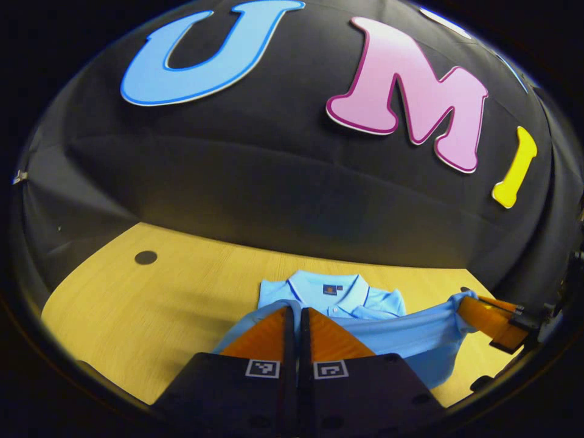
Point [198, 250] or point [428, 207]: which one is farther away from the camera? point [198, 250]
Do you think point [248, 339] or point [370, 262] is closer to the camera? point [248, 339]
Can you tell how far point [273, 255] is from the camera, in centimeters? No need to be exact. ~41 centimeters
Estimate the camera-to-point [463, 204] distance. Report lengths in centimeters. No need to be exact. ~31 centimeters
